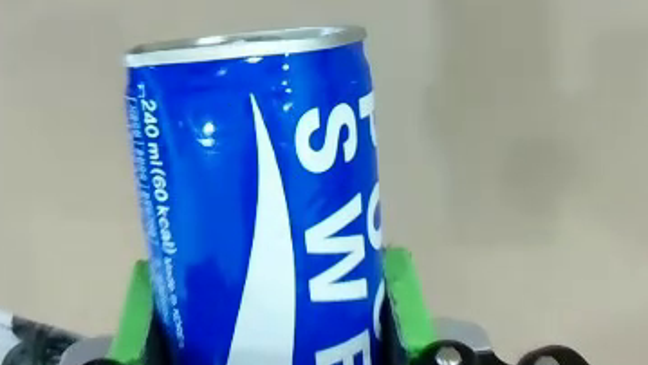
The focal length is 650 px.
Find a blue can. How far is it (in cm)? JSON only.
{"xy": [253, 132], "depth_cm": 11.1}
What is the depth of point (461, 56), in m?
0.311
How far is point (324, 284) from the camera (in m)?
0.116
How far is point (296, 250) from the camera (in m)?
0.114
